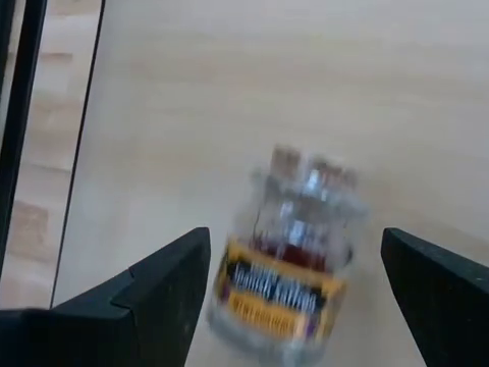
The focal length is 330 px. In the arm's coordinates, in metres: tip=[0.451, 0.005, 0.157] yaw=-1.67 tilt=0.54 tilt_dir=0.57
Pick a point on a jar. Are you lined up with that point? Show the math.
Jar: at (279, 285)
Where the gripper would land: (298, 240)
Offset right in the picture ≈ 0.000 m
Offset up in the picture ≈ -0.010 m
Picture right, in the arm's axes = (cos(yaw), sin(yaw)) = (cos(-1.67), sin(-1.67)) = (-0.099, -0.995)
Picture up, in the arm's axes = (-sin(yaw), cos(yaw)) = (0.995, -0.099)
Move = offset right * picture right + offset up * picture up = 0.000 * (-0.099, -0.995) + (-0.010) * (0.995, -0.099) = (-0.010, 0.001) m
Target = tip + move = (0.451, 0.005) + (-0.010, 0.001) = (0.441, 0.006) m
Length of the move = sqrt((-0.010)^2 + 0.001^2) = 0.010 m
Lined up (within 0.02 m)? 0.010 < 0.02, so yes
